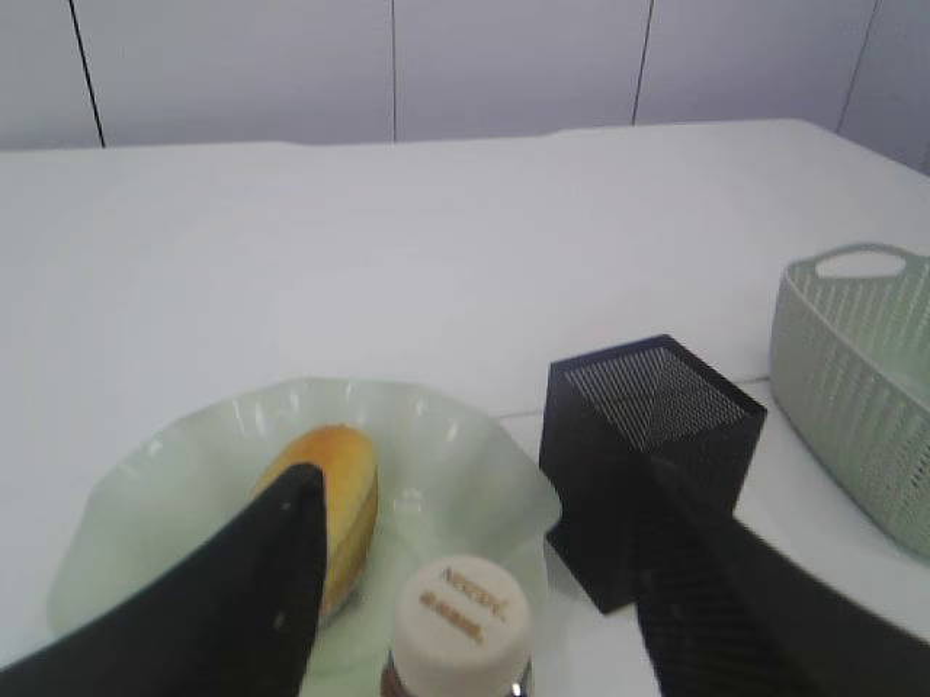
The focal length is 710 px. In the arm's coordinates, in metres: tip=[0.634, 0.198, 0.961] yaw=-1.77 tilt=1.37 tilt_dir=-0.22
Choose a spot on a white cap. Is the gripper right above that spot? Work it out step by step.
White cap: pixel (459, 645)
Spot straight below the gripper: (458, 690)
Error right in the image ≈ 0.000 m
Error up in the image ≈ 0.008 m
Image right, in the arm's axes = (cos(yaw), sin(yaw)) = (cos(-1.77), sin(-1.77)) = (-0.198, -0.980)
Image up, in the arm's axes = (-sin(yaw), cos(yaw)) = (0.980, -0.198)
Move = error right · image right + error up · image up = 0.000 · (-0.198, -0.980) + 0.008 · (0.980, -0.198) = (0.008, -0.002) m
Target = tip + move = (0.634, 0.198) + (0.008, -0.002) = (0.642, 0.196) m
Length of the move = √(0.008² + (-0.002)²) = 0.008 m
Lined up (within 0.02 m)? 0.008 < 0.02, so yes
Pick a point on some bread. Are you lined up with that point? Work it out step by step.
Bread: pixel (340, 450)
Spot straight below the gripper: (458, 690)
Error right in the image ≈ -0.053 m
Error up in the image ≈ 0.179 m
Image right, in the arm's axes = (cos(yaw), sin(yaw)) = (cos(-1.77), sin(-1.77)) = (-0.198, -0.980)
Image up, in the arm's axes = (-sin(yaw), cos(yaw)) = (0.980, -0.198)
Move = error right · image right + error up · image up = -0.053 · (-0.198, -0.980) + 0.179 · (0.980, -0.198) = (0.186, 0.016) m
Target = tip + move = (0.634, 0.198) + (0.186, 0.016) = (0.820, 0.214) m
Length of the move = √(0.186² + 0.016²) = 0.187 m
Lined up (within 0.02 m)? 0.187 ≥ 0.02, so no
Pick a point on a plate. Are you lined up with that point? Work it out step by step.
Plate: pixel (459, 490)
Spot straight below the gripper: (458, 690)
Error right in the image ≈ 0.008 m
Error up in the image ≈ 0.191 m
Image right, in the arm's axes = (cos(yaw), sin(yaw)) = (cos(-1.77), sin(-1.77)) = (-0.198, -0.980)
Image up, in the arm's axes = (-sin(yaw), cos(yaw)) = (0.980, -0.198)
Move = error right · image right + error up · image up = 0.008 · (-0.198, -0.980) + 0.191 · (0.980, -0.198) = (0.186, -0.046) m
Target = tip + move = (0.634, 0.198) + (0.186, -0.046) = (0.820, 0.152) m
Length of the move = √(0.186² + (-0.046)²) = 0.192 m
Lined up (within 0.02 m)? 0.192 ≥ 0.02, so no
